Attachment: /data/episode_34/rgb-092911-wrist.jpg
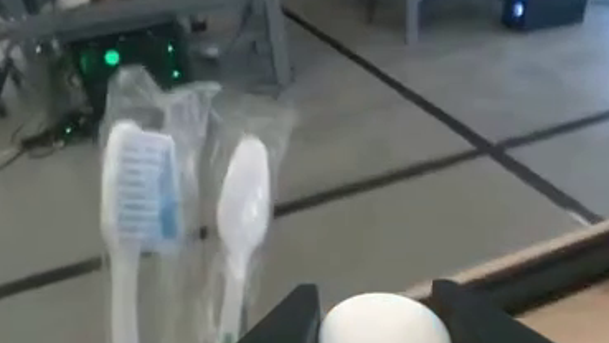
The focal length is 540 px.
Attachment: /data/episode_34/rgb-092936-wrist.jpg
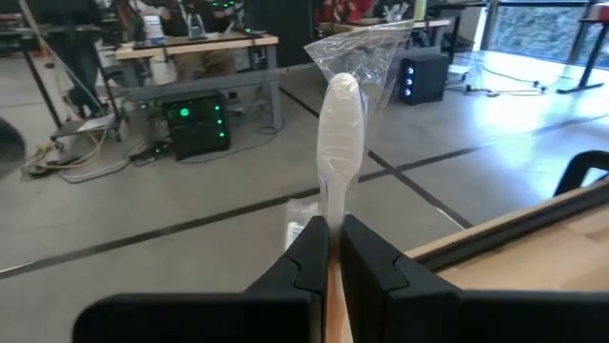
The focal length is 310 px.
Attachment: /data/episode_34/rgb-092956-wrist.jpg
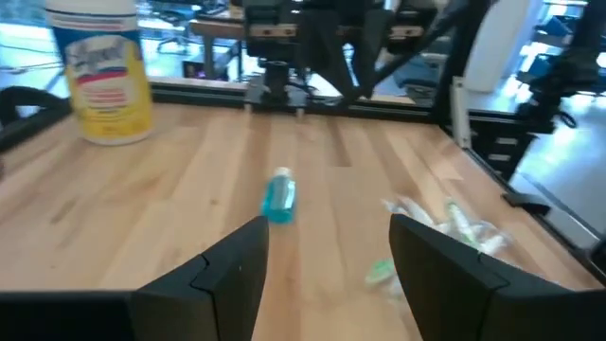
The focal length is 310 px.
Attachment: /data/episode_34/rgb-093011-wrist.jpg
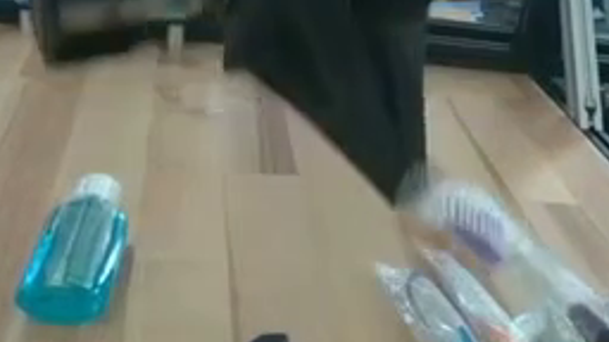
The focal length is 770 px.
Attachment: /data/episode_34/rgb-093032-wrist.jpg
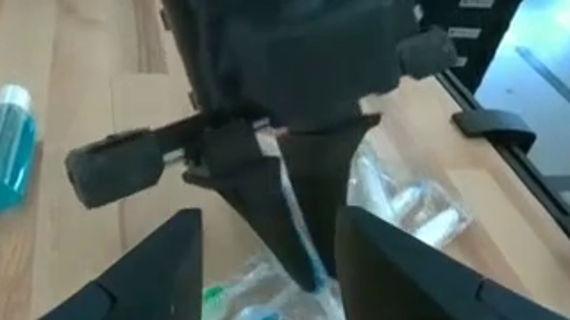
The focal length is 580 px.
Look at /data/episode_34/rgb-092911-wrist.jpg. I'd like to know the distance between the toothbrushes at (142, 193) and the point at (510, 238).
1.76 meters.
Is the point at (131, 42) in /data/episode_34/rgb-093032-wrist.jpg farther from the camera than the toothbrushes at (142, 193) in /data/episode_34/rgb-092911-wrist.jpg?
Yes.
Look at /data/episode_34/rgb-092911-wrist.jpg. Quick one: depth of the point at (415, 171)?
2.15 meters.
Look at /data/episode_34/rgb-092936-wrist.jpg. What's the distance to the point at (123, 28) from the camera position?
2.84 meters.
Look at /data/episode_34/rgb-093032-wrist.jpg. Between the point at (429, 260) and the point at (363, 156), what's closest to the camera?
The point at (429, 260).
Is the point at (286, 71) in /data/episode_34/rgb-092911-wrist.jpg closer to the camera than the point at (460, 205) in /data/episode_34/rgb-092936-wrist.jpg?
No.
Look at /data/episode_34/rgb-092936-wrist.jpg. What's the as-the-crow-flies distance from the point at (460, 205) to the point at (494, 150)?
0.98 meters.
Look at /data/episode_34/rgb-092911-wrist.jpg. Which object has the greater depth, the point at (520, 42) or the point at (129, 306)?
The point at (520, 42).
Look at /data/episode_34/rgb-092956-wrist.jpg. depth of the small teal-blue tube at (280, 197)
0.36 meters.
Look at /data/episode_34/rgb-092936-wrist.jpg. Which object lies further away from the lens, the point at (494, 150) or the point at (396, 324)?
The point at (494, 150).
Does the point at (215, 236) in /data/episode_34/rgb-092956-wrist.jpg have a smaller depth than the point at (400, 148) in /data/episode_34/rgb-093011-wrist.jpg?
No.
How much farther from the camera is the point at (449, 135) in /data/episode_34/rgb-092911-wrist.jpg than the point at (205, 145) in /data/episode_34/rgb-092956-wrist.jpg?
1.90 meters.
